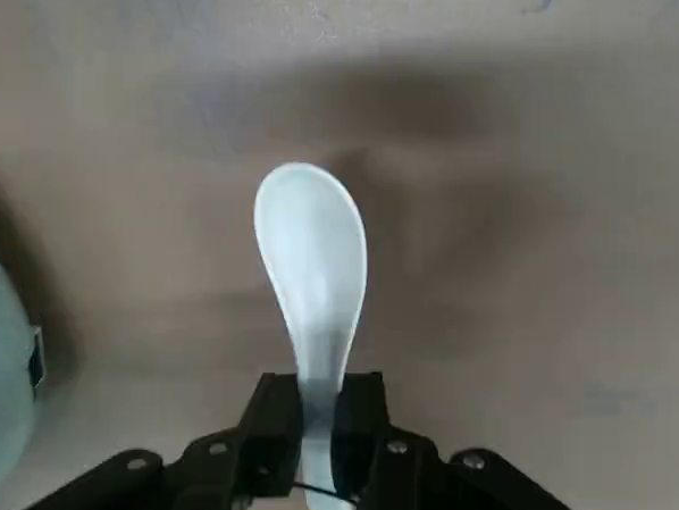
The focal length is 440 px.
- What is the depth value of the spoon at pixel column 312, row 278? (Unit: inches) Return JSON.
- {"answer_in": 5.6}
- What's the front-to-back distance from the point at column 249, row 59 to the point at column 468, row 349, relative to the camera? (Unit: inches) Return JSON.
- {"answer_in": 1.6}
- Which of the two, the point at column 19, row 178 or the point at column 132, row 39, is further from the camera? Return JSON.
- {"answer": "point at column 19, row 178"}
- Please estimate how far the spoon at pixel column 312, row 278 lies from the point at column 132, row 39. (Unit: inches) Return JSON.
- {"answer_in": 4.4}
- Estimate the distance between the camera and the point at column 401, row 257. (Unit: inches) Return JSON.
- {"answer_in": 7.4}
